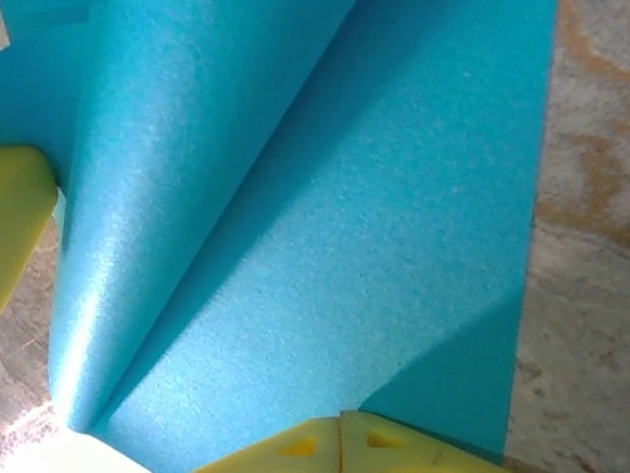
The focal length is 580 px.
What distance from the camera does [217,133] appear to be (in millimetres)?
75

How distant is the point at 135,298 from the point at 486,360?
0.197 feet

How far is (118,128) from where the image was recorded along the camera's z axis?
3.19 inches

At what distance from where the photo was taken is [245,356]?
101 mm

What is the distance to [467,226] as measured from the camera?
0.224ft

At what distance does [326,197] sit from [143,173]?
0.086 feet

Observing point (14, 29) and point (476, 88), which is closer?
point (476, 88)

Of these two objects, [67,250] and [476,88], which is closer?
[476,88]

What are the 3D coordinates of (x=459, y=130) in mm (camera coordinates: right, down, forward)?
(16, -12, 64)

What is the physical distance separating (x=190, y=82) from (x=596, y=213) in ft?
0.160

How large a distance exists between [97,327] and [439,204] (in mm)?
72

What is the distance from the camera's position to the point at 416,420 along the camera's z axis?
8.5 cm

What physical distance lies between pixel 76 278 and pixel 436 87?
2.93 inches

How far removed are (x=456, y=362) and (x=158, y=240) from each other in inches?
1.88

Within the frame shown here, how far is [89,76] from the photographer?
85 mm

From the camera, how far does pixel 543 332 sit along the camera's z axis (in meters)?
0.068

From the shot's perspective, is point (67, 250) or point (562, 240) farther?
point (67, 250)

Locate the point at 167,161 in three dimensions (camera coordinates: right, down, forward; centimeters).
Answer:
(-2.0, -1.0, 7.9)

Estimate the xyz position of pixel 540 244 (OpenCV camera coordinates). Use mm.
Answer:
(25, 1, 64)

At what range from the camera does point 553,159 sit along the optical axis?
60mm

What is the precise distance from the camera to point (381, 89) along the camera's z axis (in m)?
0.068
